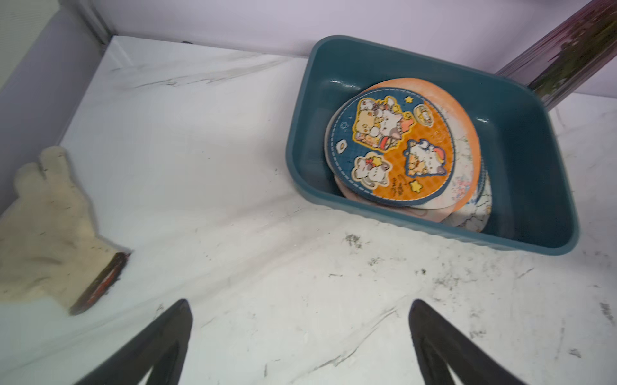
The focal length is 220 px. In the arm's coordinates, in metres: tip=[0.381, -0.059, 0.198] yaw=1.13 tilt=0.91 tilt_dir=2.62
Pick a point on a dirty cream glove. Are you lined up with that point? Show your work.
Dirty cream glove: at (49, 233)
Spot straight below the gripper: (290, 304)
Gap right in the image ≈ -0.277 m
Gap up in the image ≈ 0.069 m
Image right, in the arm's axes = (cos(yaw), sin(yaw)) = (cos(1.13), sin(1.13)) = (0.427, 0.904)
Image up, in the arm's axes = (-sin(yaw), cos(yaw)) = (-0.904, 0.427)
Move = gap right × image right + gap up × image up = -0.277 × (0.427, 0.904) + 0.069 × (-0.904, 0.427) = (-0.181, -0.221) m
Target = tip + move = (0.381, -0.059) + (-0.181, -0.221) = (0.200, -0.280) m
Length of the move = √((-0.181)² + (-0.221)²) = 0.286 m
Lined up (within 0.02 m)? 0.286 ≥ 0.02, so no
